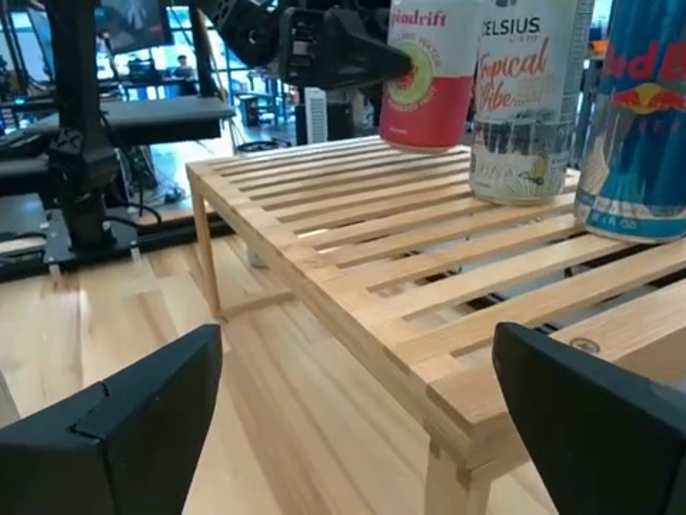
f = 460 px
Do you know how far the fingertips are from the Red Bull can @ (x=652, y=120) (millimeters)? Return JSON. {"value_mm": 180}
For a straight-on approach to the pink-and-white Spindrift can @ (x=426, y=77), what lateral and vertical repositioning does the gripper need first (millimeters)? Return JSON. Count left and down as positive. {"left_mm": -64, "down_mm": -63}
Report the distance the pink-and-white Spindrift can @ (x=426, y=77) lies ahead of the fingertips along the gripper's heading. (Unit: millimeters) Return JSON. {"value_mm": 248}
